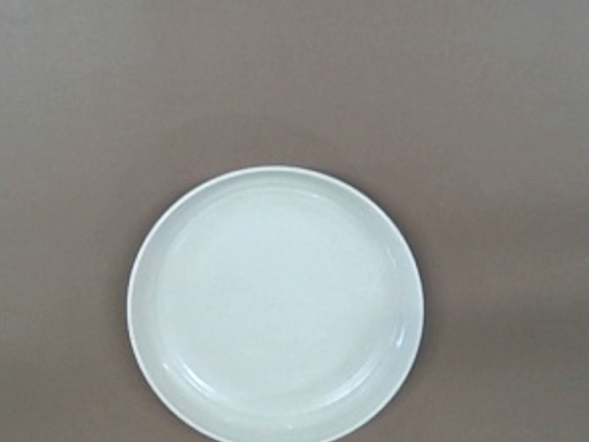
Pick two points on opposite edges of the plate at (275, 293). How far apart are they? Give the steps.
True span ≈ 19.7 cm
Opposite edges: (128, 309), (422, 309)
Apparent span = 422 - 128 = 294 px
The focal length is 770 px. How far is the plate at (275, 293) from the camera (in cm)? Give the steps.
Distance = focal length * true span / apparent span = 770 * 19.7 / 294 = 51.6 cm
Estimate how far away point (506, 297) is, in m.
0.53
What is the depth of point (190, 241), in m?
0.53
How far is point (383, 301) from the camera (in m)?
0.53
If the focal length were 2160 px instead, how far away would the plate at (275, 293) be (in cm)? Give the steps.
Distance = focal length * true span / apparent span = 2160 * 19.7 / 294 = 144.7 cm
